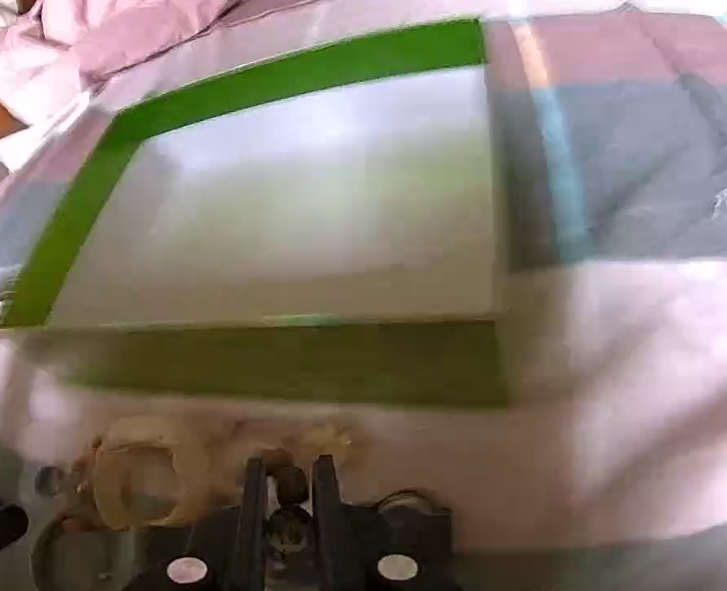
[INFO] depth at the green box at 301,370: 7.8 inches.
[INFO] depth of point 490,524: 6.9 inches.
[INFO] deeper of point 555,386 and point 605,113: Point 605,113.
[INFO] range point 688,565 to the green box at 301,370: 6.9 inches.
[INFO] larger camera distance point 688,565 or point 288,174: Point 288,174.
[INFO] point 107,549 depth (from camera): 8.4 inches.
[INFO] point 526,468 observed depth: 7.2 inches.
